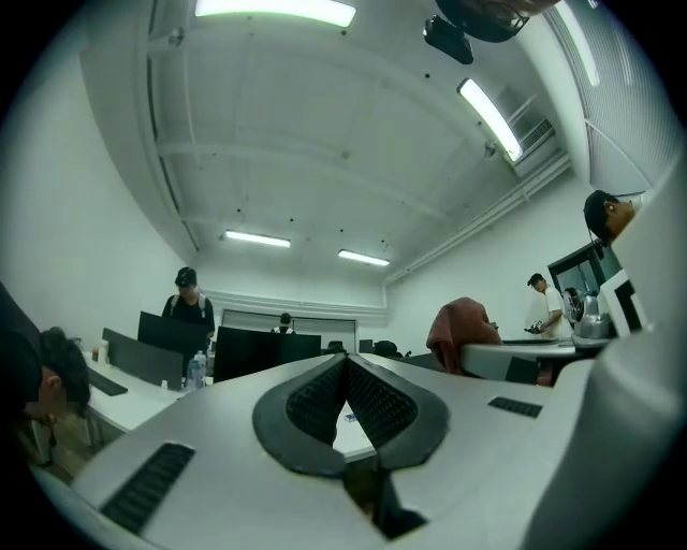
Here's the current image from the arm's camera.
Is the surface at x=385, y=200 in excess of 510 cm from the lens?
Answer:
No.
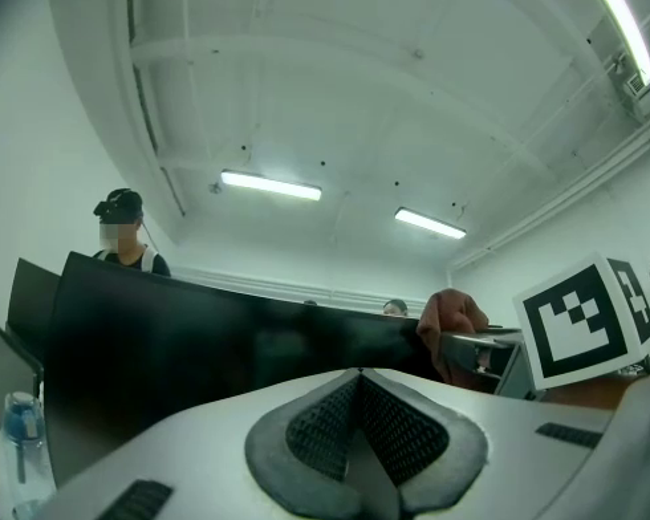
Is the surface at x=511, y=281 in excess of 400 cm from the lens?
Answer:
No.
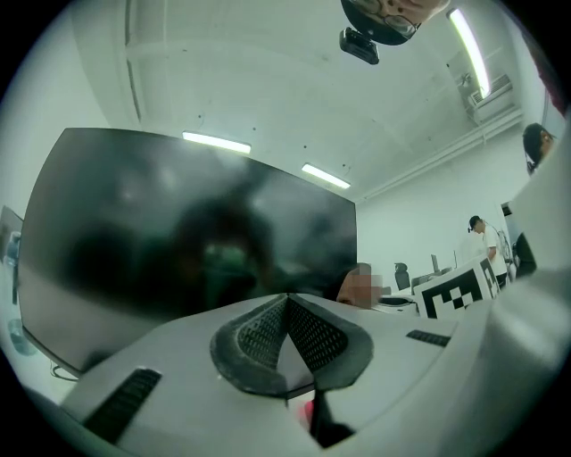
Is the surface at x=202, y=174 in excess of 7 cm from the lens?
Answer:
Yes.
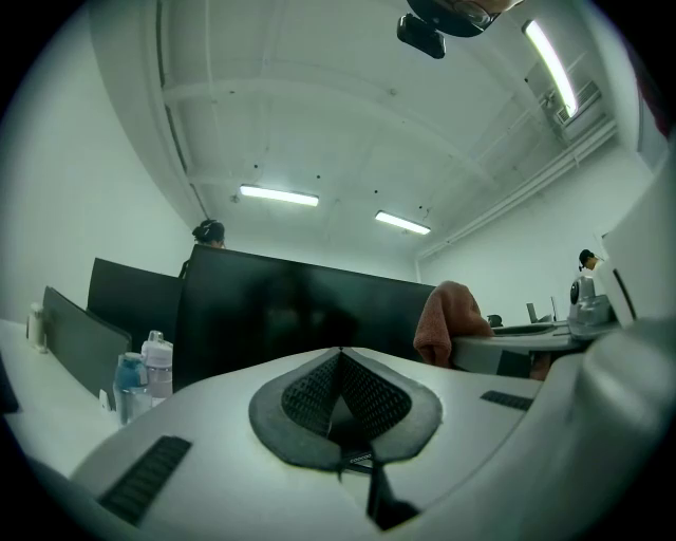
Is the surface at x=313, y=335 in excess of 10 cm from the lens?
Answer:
Yes.
